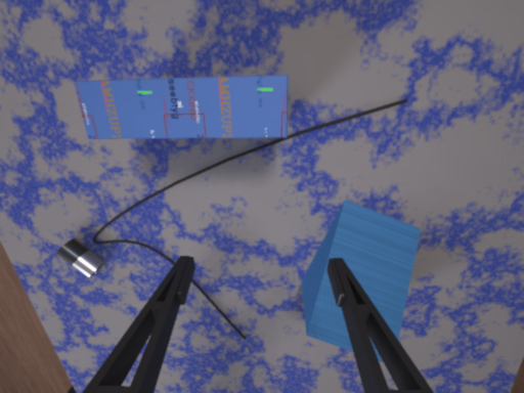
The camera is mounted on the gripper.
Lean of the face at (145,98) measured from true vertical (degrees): 90
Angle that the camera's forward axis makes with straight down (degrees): 21
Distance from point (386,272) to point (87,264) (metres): 0.363
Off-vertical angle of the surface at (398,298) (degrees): 56
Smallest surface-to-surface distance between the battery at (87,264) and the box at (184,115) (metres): 0.193
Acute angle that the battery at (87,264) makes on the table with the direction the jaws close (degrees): 44
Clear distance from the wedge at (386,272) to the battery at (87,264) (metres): 0.264
